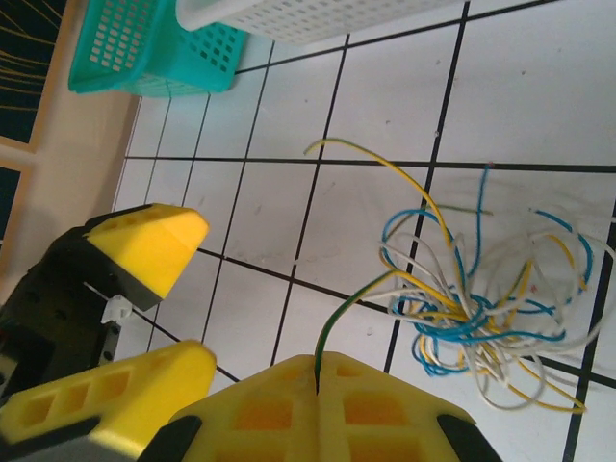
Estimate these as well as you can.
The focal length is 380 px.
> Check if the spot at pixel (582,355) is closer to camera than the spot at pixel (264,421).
no
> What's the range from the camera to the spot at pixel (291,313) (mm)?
307 millimeters, roughly.
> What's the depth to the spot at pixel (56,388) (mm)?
122 millimeters, roughly.
